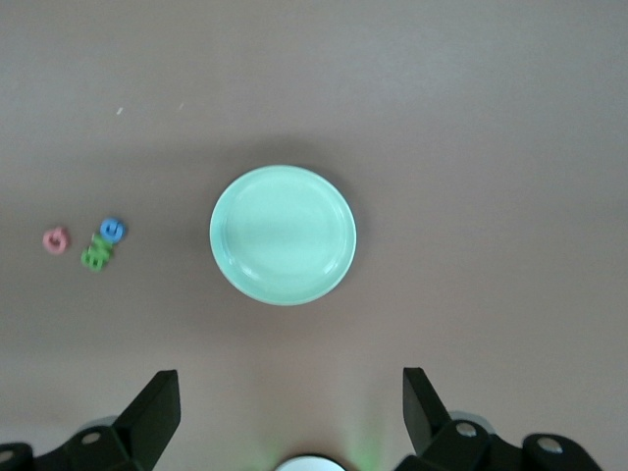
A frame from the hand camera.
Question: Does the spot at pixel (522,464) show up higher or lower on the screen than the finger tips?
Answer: lower

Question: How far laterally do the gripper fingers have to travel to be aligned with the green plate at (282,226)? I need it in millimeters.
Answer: left 33 mm

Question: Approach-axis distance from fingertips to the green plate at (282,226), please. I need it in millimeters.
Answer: approximately 373 mm

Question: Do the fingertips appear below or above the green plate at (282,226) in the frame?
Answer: below

